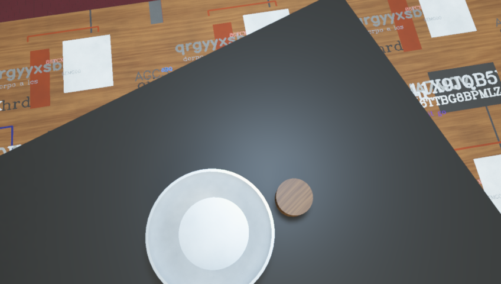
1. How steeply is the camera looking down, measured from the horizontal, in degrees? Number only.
75
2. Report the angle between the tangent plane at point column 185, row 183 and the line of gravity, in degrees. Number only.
24
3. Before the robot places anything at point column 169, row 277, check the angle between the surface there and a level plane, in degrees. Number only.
66
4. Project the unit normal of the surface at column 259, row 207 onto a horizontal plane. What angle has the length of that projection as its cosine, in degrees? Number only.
30
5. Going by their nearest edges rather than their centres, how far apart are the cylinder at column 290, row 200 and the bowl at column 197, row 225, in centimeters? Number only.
1.6
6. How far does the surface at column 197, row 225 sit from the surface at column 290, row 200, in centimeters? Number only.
11.3
